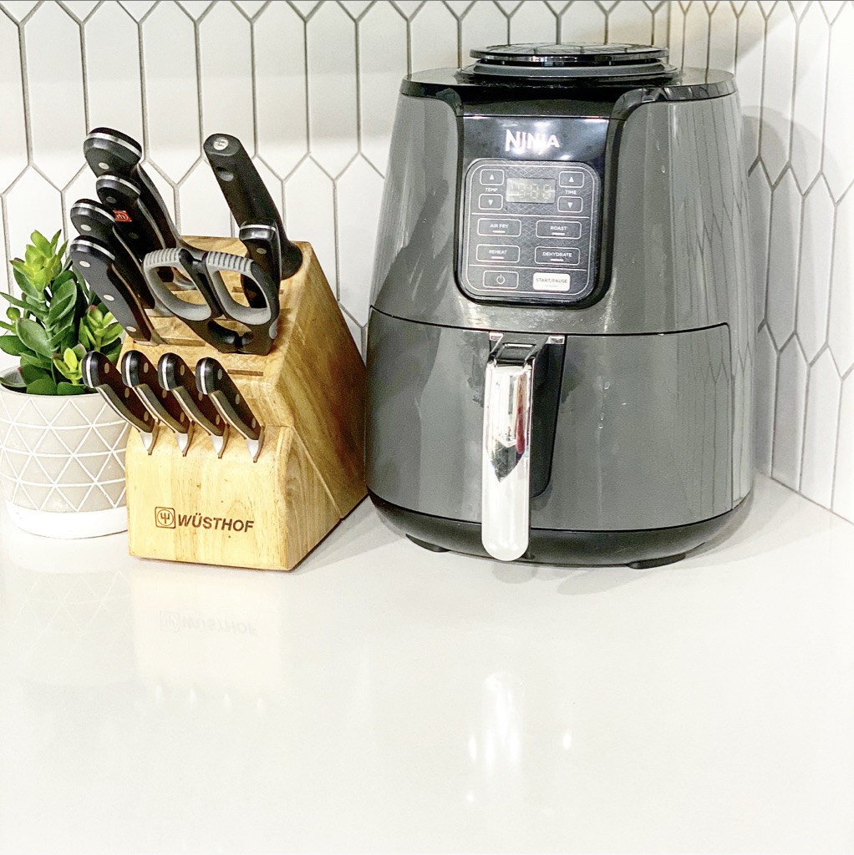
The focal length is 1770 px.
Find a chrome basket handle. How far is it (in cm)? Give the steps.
Pixel: (506, 450)
Edges: (503, 559), (511, 344)
Span in pixels = sqrt((511 - 503)^2 + (559 - 344)^2) = 215 px
Real span ≈ 12.8 cm
Depth = focal length * real span / span in pixels = 1770 * 12.8 / 215 = 105.4 cm
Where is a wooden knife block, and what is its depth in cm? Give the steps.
Pixel: (289, 451)
Edges: (197, 561), (330, 289)
Span in pixels = sqrt((330 - 197)^2 + (561 - 289)^2) = 303 px
Real span ≈ 19.9 cm
Depth = focal length * real span / span in pixels = 1770 * 19.9 / 303 = 116.2 cm
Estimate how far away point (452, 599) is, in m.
1.128
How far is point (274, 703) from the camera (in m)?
1.008
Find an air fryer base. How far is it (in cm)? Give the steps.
Pixel: (568, 541)
Edges: (378, 510), (735, 526)
Span in pixels = sqrt((735 - 378)^2 + (526 - 510)^2) = 357 px
Real span ≈ 23.0 cm
Depth = focal length * real span / span in pixels = 1770 * 23.0 / 357 = 114.0 cm
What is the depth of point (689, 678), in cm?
103.1
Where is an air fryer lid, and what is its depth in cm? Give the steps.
Pixel: (571, 61)
Edges: (465, 69), (674, 69)
Span in pixels = 674 - 465 = 209 px
Real span ≈ 12.9 cm
Depth = focal length * real span / span in pixels = 1770 * 12.9 / 209 = 109.2 cm
